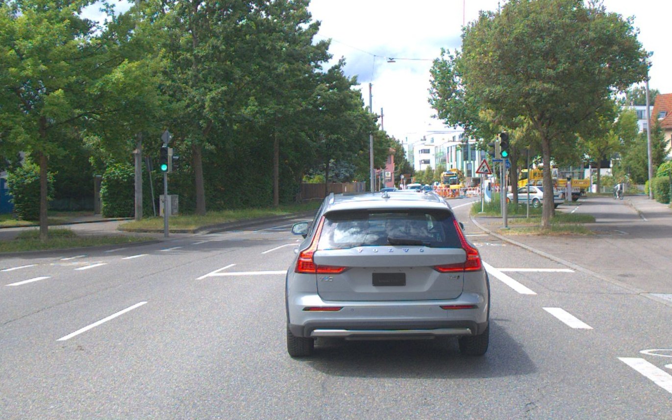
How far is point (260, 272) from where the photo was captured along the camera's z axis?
15.6 metres

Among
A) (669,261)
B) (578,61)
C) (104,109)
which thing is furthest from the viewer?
(104,109)

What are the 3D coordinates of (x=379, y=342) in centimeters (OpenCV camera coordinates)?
(38, 111, 698)

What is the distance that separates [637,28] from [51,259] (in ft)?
56.9

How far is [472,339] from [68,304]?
731cm

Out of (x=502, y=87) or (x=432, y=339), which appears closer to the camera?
(x=432, y=339)

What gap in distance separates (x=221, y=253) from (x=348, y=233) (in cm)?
1534

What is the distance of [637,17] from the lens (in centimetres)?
2286

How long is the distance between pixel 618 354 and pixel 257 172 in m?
49.1

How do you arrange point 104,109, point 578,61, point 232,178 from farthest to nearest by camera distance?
point 232,178, point 104,109, point 578,61

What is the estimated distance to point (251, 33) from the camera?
34169 millimetres

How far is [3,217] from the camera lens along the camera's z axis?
132ft

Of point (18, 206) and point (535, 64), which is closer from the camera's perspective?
point (535, 64)

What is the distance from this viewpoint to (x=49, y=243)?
80.0 feet

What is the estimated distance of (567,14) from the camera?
22.2 meters

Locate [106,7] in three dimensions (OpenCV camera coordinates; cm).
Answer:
(-722, -608, 2483)

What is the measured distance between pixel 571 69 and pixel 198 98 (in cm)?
1729

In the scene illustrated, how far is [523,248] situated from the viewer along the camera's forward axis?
19588 millimetres

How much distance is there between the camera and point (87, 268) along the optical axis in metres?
17.9

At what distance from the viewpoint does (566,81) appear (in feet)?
77.6

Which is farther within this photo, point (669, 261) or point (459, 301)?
point (669, 261)

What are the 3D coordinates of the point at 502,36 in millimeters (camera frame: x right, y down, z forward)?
(4850, -4802, 22828)

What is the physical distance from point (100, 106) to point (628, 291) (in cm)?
1857
